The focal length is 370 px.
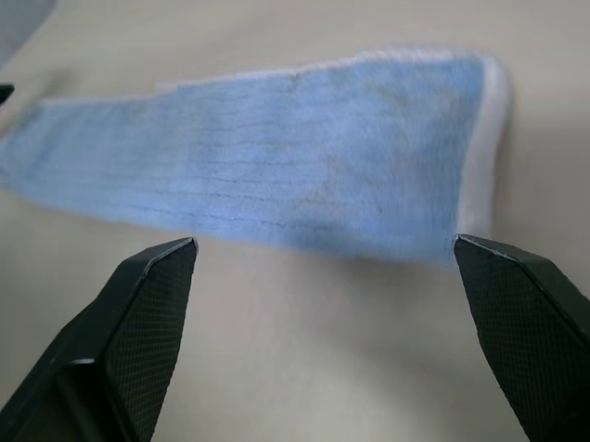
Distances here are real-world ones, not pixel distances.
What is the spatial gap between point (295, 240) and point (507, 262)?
0.10 meters

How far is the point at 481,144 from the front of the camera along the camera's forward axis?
143 millimetres

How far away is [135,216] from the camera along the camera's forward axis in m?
0.23

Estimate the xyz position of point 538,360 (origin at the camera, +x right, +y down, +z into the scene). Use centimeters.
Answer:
(4.5, 2.6, 6.7)

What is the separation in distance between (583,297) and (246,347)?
12.1cm

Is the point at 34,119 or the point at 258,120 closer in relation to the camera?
the point at 258,120

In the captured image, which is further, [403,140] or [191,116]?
[191,116]

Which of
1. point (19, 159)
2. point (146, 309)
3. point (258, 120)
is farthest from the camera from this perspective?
point (19, 159)

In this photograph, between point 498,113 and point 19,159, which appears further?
point 19,159

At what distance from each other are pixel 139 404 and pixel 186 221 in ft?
0.48

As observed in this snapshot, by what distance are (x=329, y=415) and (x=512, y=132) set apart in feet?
0.41

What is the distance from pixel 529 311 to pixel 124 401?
0.243 ft

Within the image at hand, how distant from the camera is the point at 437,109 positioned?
158mm

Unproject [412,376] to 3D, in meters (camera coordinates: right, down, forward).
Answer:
(0.037, 0.049, 0.114)

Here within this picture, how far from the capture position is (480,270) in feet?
0.29

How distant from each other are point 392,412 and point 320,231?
7.4 cm

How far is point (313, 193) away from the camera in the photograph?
169 millimetres

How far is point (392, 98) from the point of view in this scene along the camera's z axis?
6.80 inches

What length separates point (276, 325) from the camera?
5.97 inches

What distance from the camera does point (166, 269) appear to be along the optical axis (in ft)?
0.26

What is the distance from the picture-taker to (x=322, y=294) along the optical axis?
14.7 centimetres

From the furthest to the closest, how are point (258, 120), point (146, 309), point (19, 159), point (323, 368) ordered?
point (19, 159) > point (258, 120) > point (323, 368) > point (146, 309)

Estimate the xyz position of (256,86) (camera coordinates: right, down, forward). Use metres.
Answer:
(-0.024, -0.085, 0.229)
